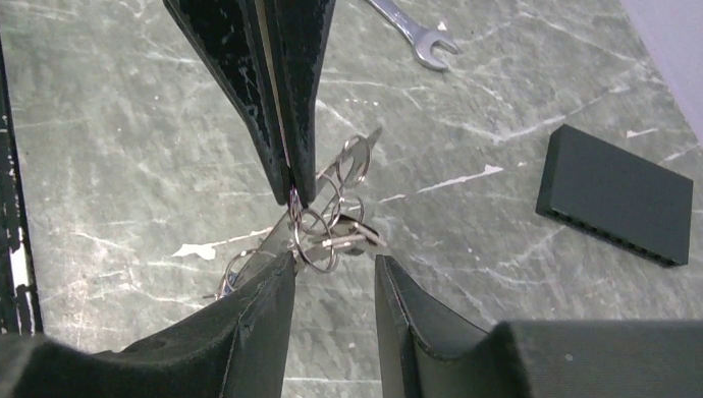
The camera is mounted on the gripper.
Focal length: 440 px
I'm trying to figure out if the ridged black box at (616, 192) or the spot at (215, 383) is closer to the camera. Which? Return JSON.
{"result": "spot at (215, 383)"}
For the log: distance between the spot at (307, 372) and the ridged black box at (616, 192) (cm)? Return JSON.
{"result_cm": 35.4}
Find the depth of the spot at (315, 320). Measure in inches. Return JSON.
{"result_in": 14.7}
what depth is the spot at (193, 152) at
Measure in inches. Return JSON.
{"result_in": 15.7}
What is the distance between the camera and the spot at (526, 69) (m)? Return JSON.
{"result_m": 0.511}
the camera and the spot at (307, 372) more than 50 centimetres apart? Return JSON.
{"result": false}
